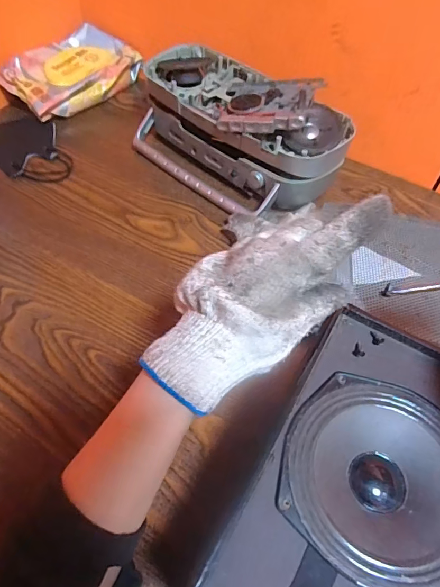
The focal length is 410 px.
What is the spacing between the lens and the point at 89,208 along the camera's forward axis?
0.506 m

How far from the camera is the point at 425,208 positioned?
1.816ft

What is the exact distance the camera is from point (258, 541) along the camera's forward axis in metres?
0.229

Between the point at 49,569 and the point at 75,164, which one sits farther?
the point at 75,164

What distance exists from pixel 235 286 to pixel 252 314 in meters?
0.024

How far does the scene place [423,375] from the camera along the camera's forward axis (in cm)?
30.2

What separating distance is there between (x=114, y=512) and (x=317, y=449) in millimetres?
132

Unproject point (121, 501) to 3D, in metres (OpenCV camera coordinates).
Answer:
(-0.057, 0.120, 0.230)

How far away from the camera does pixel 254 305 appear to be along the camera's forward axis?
0.243 m

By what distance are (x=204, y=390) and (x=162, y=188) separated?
0.366 metres

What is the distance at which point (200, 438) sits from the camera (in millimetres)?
349

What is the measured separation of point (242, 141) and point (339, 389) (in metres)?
0.315

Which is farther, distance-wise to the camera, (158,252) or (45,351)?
(158,252)

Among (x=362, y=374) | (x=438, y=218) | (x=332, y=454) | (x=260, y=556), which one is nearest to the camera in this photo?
(x=260, y=556)

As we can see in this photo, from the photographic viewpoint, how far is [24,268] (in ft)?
1.470

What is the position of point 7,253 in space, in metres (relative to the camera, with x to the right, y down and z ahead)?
(-0.235, -0.043, 0.459)

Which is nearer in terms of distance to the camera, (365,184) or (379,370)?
(379,370)

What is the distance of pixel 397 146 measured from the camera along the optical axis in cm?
57.9

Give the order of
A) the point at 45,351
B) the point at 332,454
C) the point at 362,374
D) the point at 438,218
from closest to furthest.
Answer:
1. the point at 332,454
2. the point at 362,374
3. the point at 45,351
4. the point at 438,218

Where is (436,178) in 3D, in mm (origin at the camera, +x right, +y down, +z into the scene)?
(295, -156, 573)

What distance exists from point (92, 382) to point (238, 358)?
0.185 m

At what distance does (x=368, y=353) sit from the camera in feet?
1.018

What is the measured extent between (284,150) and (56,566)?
0.452 meters
